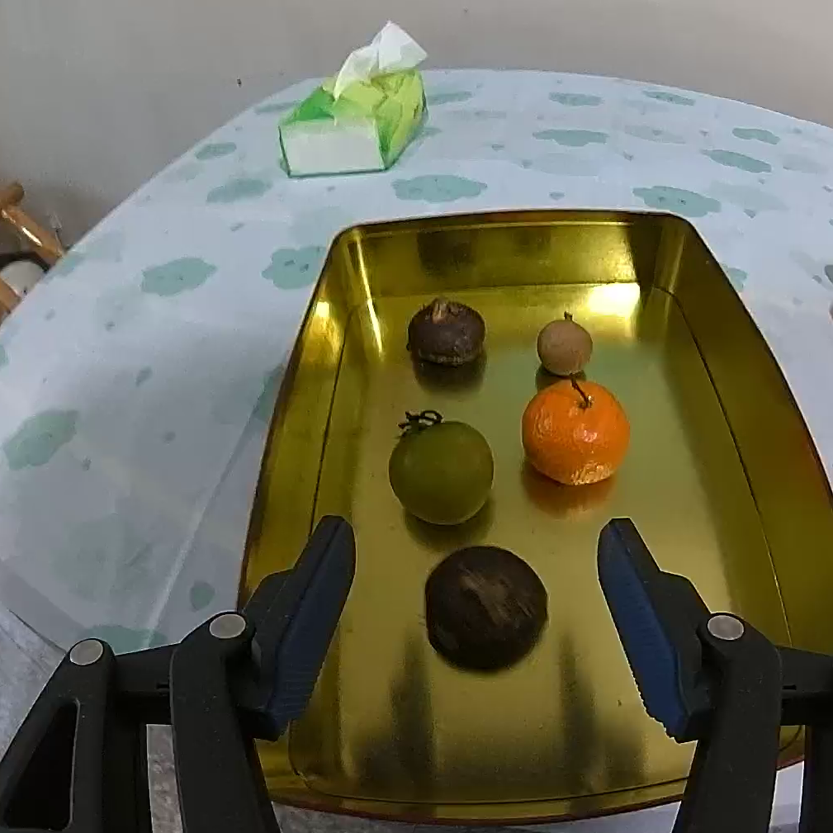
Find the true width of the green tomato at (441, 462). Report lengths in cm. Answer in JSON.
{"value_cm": 3.5}
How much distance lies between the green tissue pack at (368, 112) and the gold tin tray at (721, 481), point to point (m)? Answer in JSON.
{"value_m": 0.357}
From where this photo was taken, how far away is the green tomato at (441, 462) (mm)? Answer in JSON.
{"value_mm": 166}
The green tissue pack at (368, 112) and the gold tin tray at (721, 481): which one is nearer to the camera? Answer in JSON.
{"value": "gold tin tray"}
